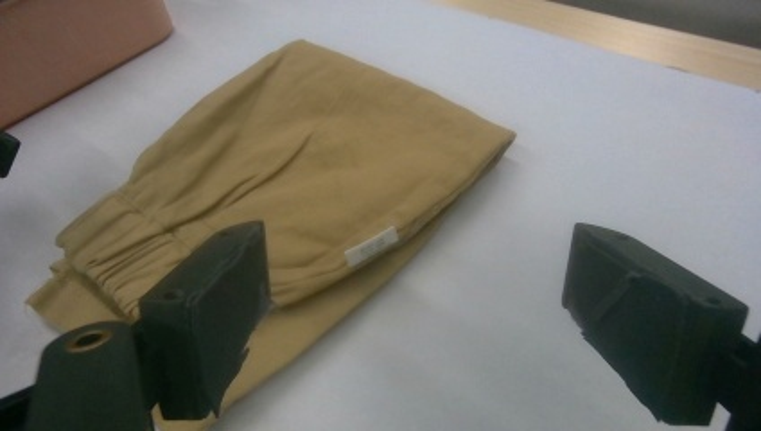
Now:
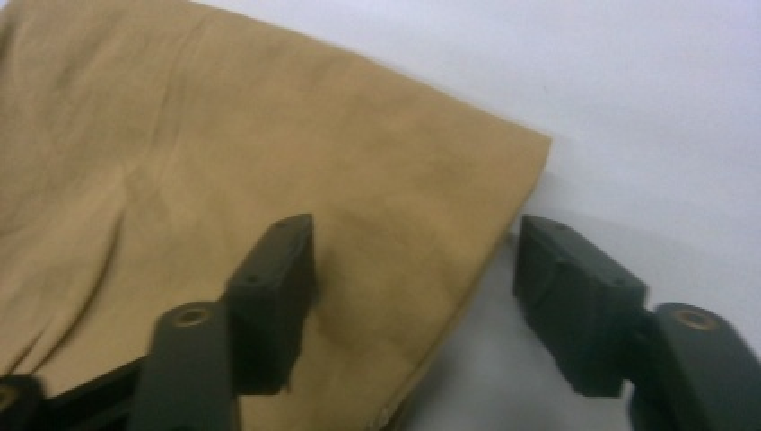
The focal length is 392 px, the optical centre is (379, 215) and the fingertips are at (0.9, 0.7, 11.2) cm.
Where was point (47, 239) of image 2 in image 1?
[267, 142]
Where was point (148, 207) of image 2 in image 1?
[320, 136]
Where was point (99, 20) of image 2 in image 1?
[319, 62]
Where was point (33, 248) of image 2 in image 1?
[259, 145]
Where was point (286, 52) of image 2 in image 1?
[400, 87]
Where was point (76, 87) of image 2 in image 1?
[300, 85]
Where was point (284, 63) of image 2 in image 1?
[399, 90]
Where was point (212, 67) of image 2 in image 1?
[366, 87]
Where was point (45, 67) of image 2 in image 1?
[290, 75]
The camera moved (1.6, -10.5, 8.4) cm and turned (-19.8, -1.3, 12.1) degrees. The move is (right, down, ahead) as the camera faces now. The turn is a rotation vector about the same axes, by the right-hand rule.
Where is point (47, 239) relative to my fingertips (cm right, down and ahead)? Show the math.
Match in image 1: (267, 142)
Lens distortion: small
Corrected for the turn = (267, 142) rotated by (19.8, 1.3, -12.1) degrees = (234, 17)
Parallax in y = 17 − 239 = -222 px
Pixels from centre = 17 − 215 = -198 px
Depth = (focal length × move down − pixels from centre × move ahead) / parallax = (392 × (-10.5) − (-198) × 8.4) / (-222) = (-4116 − (-1663.2)) / (-222) = -2452.8 / (-222) = 11.0 cm
Right of the camera = (x − centre x) × depth / focal length = (47 − 379) × 11.0 / 392 = -9.3 cm
Down from the camera = (y − centre y) × depth / focal length = (239 − 215) × 11.0 / 392 = 0.7 cm
Offset = (right, down, depth) − fingertips = (-9.3, 0.7, 11.0) − (0.9, 0.7, 11.2) = (-10.2, 0.0, -0.2) cm
Would the fingertips close on that exact spot? no
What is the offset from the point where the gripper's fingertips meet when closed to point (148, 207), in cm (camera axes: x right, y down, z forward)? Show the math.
Match in image 1: (320, 136)
Lens distortion: small
Corrected for the turn = (320, 136) rotated by (19.8, 1.3, -12.1) degrees = (289, -4)
Parallax in y = -4 − 207 = -211 px
Pixels from centre = -4 − 215 = -219 px
Depth = (focal length × move down − pixels from centre × move ahead) / parallax = (392 × (-10.5) − (-219) × 8.4) / (-211) = (-4116 − (-1839.6)) / (-211) = -2276.4 / (-211) = 10.8 cm
Right of the camera = (x − centre x) × depth / focal length = (148 − 379) × 10.8 / 392 = -6.4 cm
Down from the camera = (y − centre y) × depth / focal length = (207 − 215) × 10.8 / 392 = -0.2 cm
Offset = (right, down, depth) − fingertips = (-6.4, -0.2, 10.8) − (0.9, 0.7, 11.2) = (-7.3, -0.9, -0.4) cm
Would the fingertips close on that exact spot? no
